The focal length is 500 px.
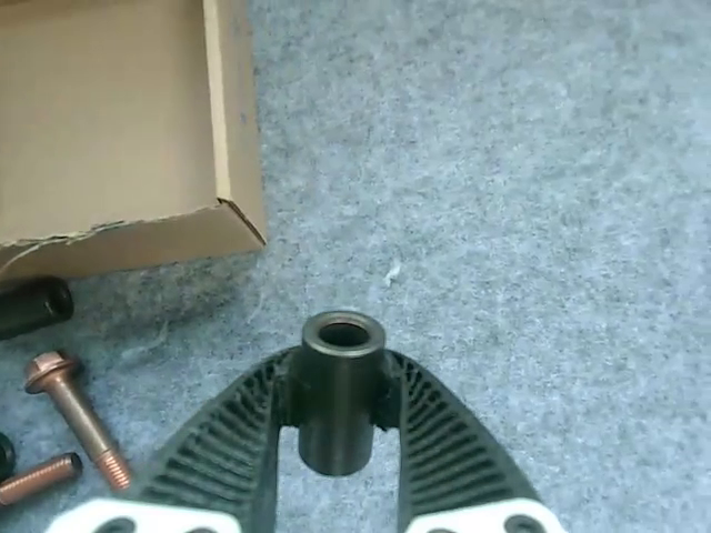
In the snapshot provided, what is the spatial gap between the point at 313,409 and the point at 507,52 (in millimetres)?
198

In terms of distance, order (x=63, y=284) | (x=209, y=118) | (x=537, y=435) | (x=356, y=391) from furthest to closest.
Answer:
(x=209, y=118) → (x=63, y=284) → (x=537, y=435) → (x=356, y=391)

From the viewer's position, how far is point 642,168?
0.715 ft

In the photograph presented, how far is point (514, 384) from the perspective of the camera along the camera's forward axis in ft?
0.647

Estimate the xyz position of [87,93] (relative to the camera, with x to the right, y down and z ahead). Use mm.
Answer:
(-135, -83, 240)

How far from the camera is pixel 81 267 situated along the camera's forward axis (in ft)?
0.674

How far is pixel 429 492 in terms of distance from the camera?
8.1cm

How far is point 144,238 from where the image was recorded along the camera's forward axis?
182 mm

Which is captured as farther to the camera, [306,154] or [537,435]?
[306,154]

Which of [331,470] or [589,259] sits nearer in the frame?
[331,470]

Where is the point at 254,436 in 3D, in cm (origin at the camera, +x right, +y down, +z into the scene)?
(-2.1, 3.1, 9.3)

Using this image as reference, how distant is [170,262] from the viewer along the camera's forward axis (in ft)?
0.712

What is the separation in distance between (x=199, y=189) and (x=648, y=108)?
20.4cm

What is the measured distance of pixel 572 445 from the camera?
0.625 ft

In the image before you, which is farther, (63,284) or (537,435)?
(63,284)

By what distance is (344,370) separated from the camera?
104mm

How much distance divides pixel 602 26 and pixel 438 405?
22.0 centimetres

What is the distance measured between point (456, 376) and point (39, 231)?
0.630ft

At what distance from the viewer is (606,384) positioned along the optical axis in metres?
0.196

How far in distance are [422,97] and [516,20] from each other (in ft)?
0.199

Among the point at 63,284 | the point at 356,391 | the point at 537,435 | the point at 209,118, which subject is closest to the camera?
the point at 356,391

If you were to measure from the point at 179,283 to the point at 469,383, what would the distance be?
128 mm

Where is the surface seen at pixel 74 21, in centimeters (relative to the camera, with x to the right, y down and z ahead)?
(-14.8, -12.4, 25.2)
